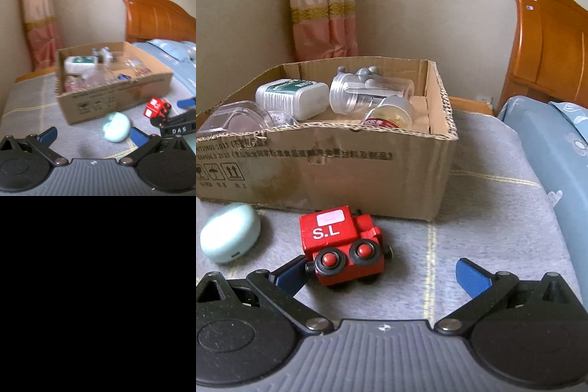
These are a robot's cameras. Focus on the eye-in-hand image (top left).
Q1. Distance of the mint case at pixel column 116, row 127 from the lens in centimetres?
A1. I'd say 18.2 centimetres.

Q2. Distance of the toy train at pixel column 157, row 109 from the lens in centimetres?
A2. I'd say 19.9 centimetres.

Q3. Distance of the box at pixel column 110, row 96 from the lens in centimetres?
A3. I'd say 19.1 centimetres.

Q4. Distance of the spot at column 25, row 73 from the lens in centimetres?
A4. I'd say 59.5 centimetres.

Q5. Distance of the spot at column 136, row 15 from the lens in centimetres?
A5. I'd say 83.9 centimetres.

